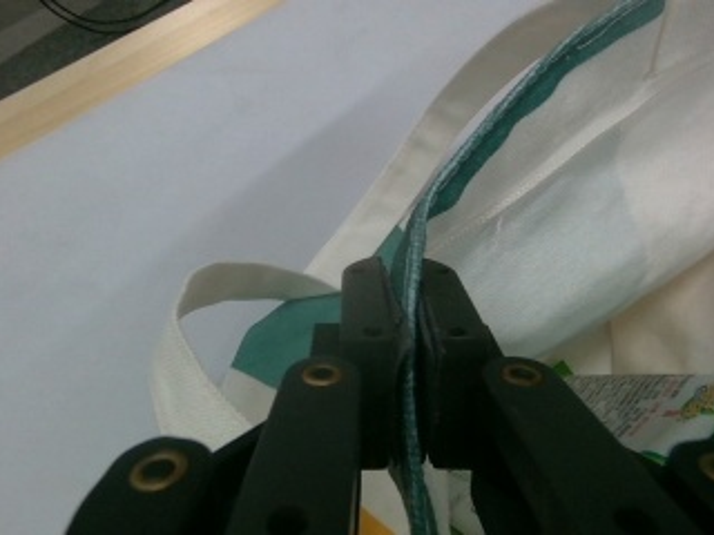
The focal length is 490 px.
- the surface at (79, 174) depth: 30.0 cm
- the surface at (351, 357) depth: 8.0 cm
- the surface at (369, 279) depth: 10.4 cm
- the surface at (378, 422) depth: 8.0 cm
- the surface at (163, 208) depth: 29.2 cm
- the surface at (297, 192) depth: 29.7 cm
